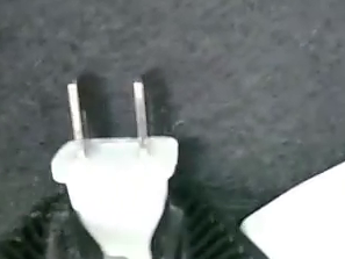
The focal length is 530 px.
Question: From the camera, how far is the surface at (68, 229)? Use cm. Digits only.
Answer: 11.2

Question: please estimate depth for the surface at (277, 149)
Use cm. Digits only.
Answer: 11.1

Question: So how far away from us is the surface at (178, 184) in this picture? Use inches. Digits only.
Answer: 4.5

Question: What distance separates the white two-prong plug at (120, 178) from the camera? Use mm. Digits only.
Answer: 104

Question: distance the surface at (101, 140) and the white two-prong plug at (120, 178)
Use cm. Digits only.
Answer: 0.9

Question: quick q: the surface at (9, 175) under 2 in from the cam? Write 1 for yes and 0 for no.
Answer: 0

